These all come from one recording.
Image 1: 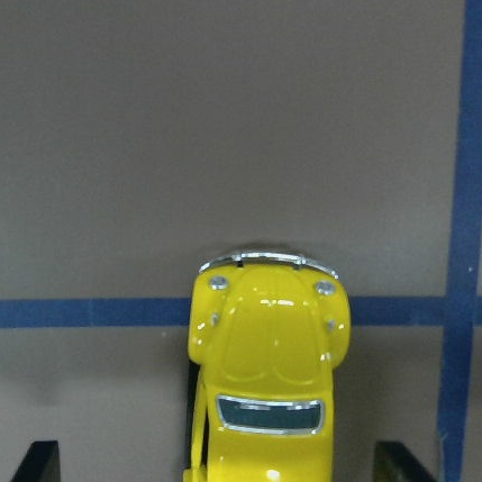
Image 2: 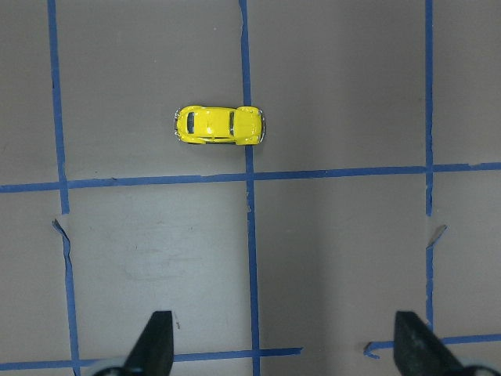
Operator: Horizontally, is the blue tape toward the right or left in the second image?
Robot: left
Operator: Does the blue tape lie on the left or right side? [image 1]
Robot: right
